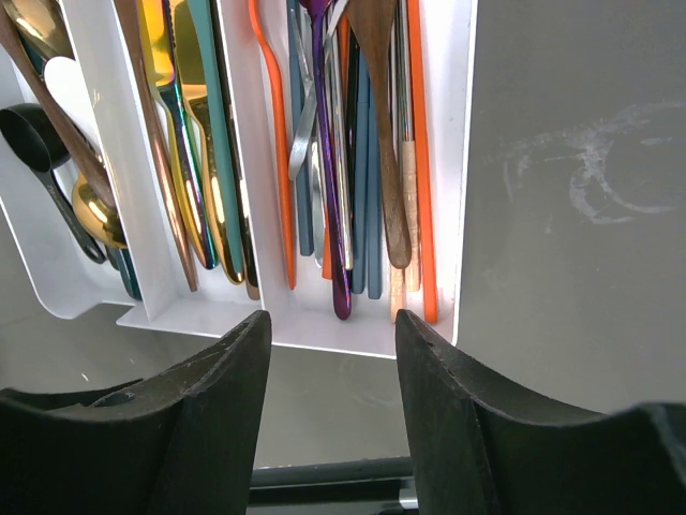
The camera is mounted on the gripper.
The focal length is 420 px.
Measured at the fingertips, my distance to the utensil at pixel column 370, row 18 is 5in.
